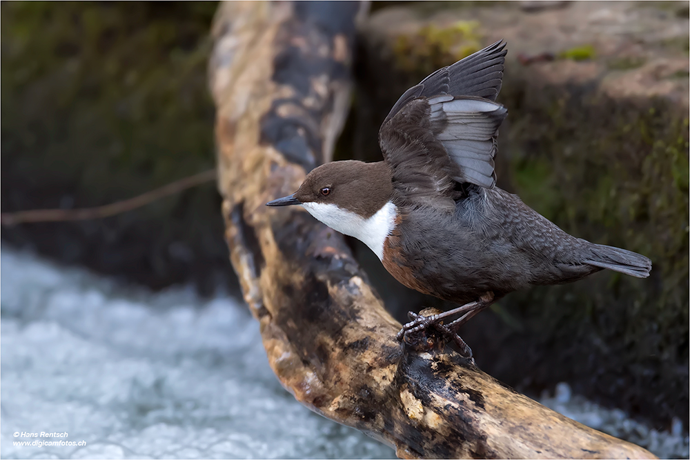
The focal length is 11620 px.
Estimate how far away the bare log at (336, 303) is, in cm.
499.1
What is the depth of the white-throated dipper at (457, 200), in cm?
493.2
